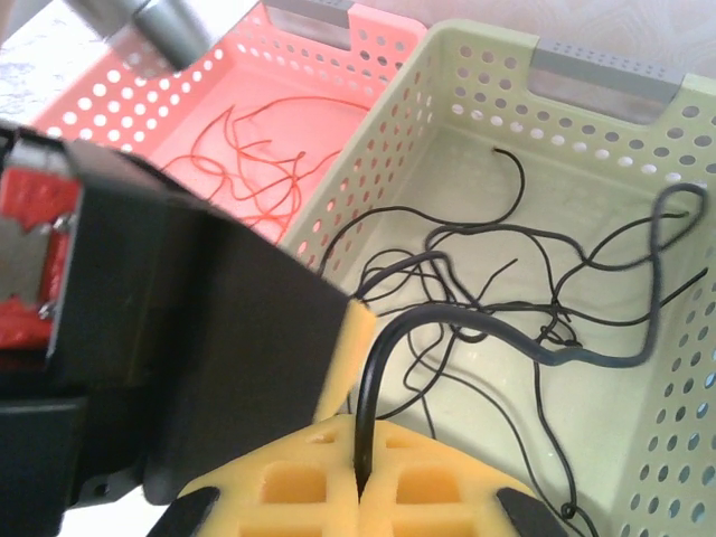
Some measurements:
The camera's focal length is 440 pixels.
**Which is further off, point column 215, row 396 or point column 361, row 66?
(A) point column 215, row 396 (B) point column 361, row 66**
(B)

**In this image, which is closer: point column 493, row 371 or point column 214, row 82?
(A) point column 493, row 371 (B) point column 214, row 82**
(A)

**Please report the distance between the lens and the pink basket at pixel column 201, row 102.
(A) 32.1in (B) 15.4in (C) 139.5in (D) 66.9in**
(B)

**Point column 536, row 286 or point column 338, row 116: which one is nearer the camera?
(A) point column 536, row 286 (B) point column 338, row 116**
(A)

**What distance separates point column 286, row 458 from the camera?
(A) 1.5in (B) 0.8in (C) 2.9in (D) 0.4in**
(C)

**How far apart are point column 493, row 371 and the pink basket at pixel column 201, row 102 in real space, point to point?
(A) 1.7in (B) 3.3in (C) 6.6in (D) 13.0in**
(D)

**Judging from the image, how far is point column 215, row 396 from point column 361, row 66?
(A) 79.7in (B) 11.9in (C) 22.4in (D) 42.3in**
(B)

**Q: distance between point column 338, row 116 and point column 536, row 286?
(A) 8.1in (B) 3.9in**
(A)

